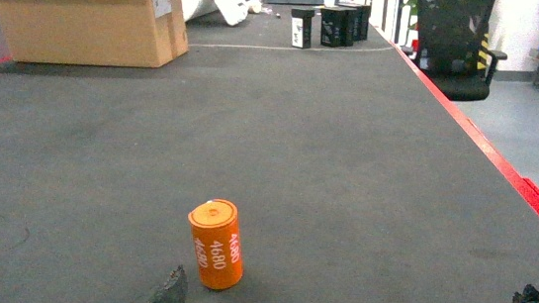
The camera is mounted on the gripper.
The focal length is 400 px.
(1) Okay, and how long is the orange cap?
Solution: about 8.9 cm
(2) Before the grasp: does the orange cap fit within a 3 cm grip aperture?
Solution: no
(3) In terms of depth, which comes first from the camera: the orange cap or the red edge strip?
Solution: the orange cap
